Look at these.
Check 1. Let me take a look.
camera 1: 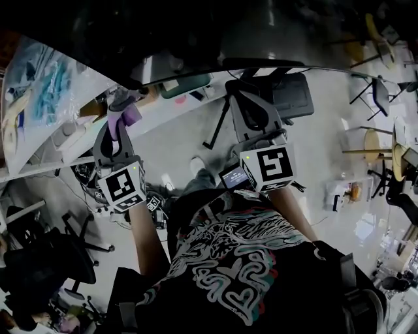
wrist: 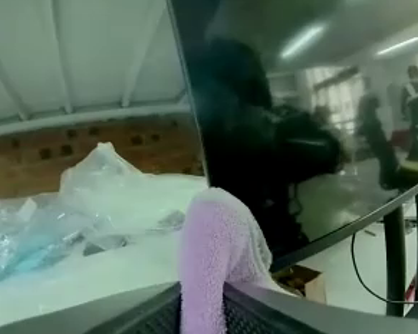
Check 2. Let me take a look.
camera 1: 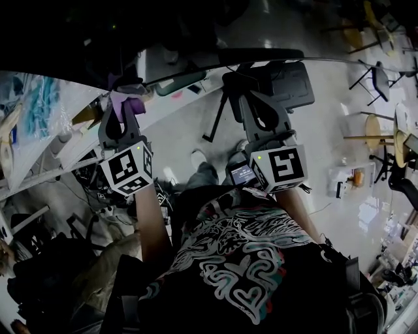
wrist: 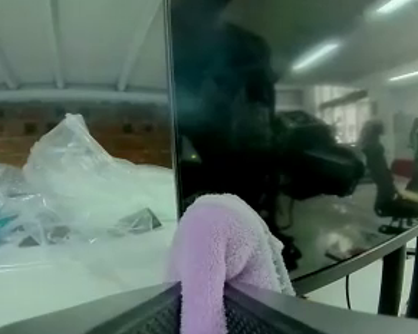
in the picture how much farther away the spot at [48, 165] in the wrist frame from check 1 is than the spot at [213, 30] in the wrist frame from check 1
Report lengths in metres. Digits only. 0.499
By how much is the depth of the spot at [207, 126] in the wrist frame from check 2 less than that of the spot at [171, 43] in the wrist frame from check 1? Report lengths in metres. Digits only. 0.410
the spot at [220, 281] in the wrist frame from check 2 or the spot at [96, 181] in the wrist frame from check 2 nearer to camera spot at [220, 281] in the wrist frame from check 2
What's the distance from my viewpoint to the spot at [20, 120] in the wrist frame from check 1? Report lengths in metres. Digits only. 0.589
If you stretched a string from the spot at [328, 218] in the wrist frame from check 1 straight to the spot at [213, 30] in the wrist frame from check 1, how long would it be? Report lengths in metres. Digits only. 0.222
